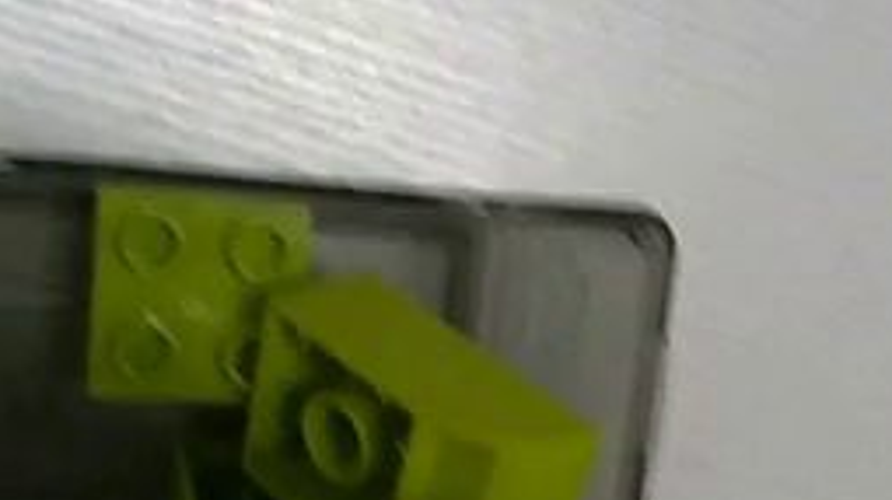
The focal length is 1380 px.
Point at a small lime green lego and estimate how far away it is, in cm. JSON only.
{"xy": [194, 263], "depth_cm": 20.2}
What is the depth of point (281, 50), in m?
0.221
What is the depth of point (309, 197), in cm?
22.8
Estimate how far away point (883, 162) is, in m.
0.252
